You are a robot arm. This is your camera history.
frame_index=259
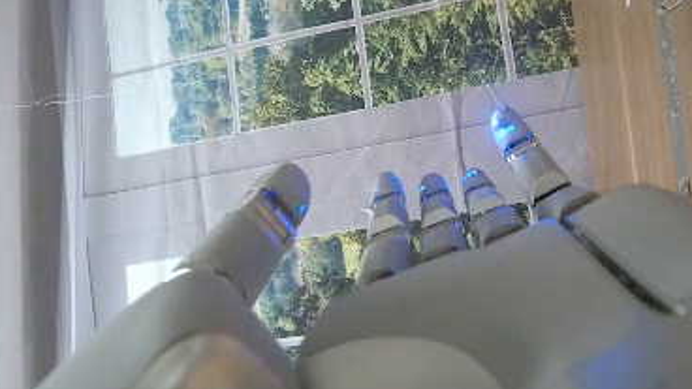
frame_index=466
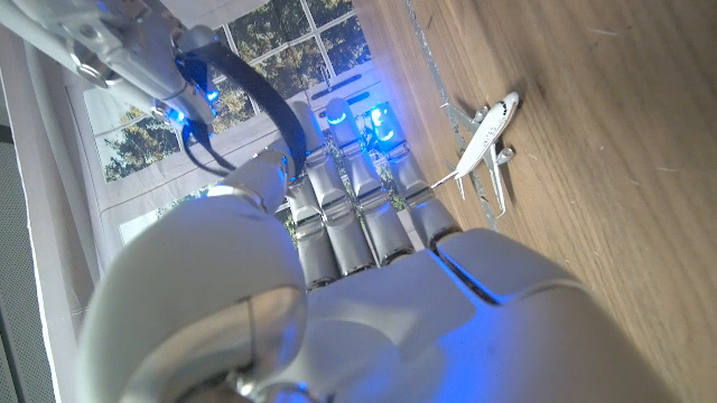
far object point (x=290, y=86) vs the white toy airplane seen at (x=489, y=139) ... point (x=290, y=86)
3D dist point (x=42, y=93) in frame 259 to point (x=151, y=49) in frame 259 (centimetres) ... 17.2
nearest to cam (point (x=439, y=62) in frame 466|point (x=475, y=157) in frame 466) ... point (x=475, y=157) in frame 466
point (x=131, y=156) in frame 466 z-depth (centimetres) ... 59.4
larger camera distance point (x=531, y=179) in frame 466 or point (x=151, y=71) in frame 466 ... point (x=531, y=179) in frame 466
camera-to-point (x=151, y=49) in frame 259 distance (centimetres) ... 67.1
